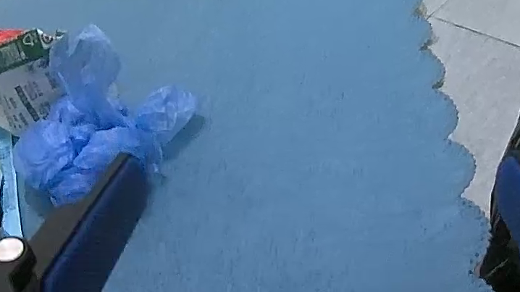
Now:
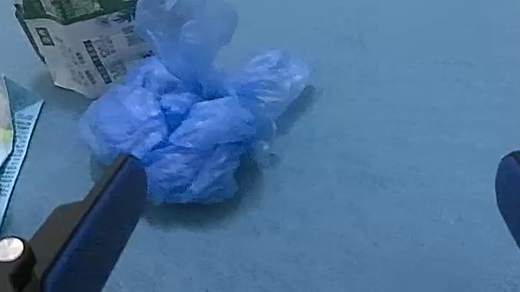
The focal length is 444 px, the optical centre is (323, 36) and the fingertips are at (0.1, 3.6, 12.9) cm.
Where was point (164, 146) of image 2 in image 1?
[69, 168]
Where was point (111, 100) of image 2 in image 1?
[33, 132]
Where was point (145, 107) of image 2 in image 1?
[57, 137]
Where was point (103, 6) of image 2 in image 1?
[28, 55]
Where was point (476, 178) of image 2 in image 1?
[333, 199]
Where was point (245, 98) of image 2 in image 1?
[139, 128]
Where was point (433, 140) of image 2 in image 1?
[299, 164]
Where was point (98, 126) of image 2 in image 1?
[24, 154]
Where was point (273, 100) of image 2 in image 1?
[162, 129]
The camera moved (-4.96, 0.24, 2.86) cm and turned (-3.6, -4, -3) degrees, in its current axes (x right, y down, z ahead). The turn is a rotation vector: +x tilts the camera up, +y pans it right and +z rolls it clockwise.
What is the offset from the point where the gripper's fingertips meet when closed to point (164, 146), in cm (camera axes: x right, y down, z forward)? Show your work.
Same point in image 1: (69, 168)
Lens distortion: too large to triangulate
Depth ≈ 17.0 cm
Right of the camera ≈ -6.5 cm
Down from the camera ≈ 4.5 cm
Offset = (right, down, depth) - fingertips = (-6.5, 4.5, 17.0) - (0.1, 3.6, 12.9) = (-6.6, 0.9, 4.1) cm
Is that point where the fingertips would close? no
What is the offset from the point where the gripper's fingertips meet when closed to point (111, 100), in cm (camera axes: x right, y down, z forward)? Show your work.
Same point in image 1: (33, 132)
Lens distortion: too large to triangulate
Depth ≈ 19.4 cm
Right of the camera ≈ -10.1 cm
Down from the camera ≈ 3.1 cm
Offset = (right, down, depth) - fingertips = (-10.1, 3.1, 19.4) - (0.1, 3.6, 12.9) = (-10.2, -0.5, 6.5) cm
Is that point where the fingertips would close? no
